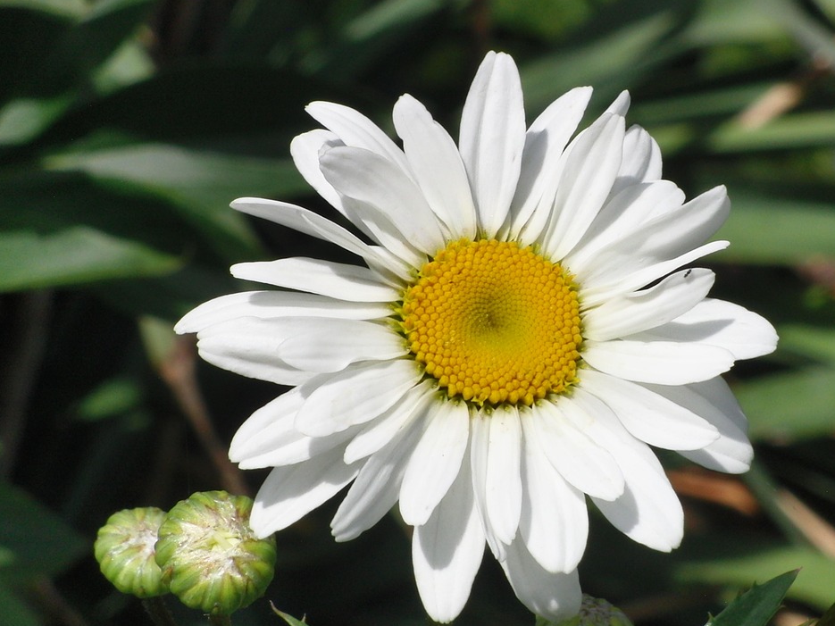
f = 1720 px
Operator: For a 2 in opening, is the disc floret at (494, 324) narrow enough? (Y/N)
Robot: Y
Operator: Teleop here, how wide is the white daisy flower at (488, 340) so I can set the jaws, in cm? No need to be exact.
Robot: 7 cm
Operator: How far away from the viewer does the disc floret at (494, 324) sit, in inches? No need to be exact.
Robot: 9 in
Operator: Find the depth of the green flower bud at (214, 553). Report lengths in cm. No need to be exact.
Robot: 20 cm
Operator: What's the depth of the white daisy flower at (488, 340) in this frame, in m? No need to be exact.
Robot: 0.22 m
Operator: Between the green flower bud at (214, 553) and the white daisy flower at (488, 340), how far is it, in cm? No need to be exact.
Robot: 4 cm
